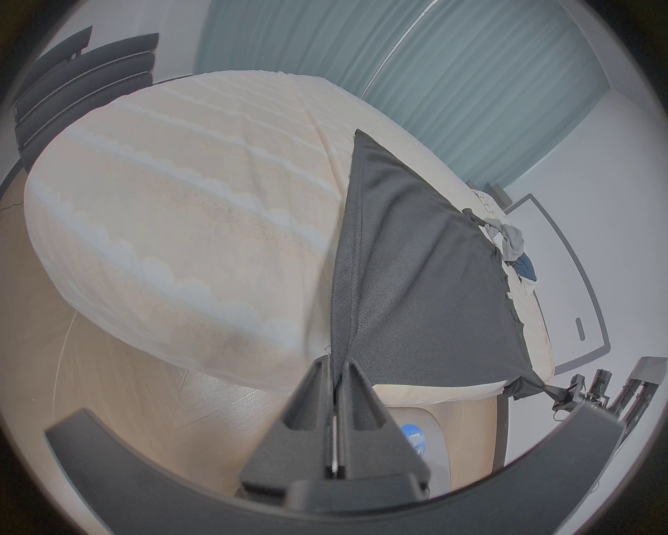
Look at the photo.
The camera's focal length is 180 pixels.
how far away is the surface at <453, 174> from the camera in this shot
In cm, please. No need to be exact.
about 105 cm

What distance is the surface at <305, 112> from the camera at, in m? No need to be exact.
about 0.30 m

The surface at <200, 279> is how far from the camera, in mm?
about 92 mm

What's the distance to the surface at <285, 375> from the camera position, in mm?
about 113 mm

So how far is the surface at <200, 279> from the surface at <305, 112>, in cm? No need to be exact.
about 38 cm

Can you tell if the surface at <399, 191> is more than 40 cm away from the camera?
no

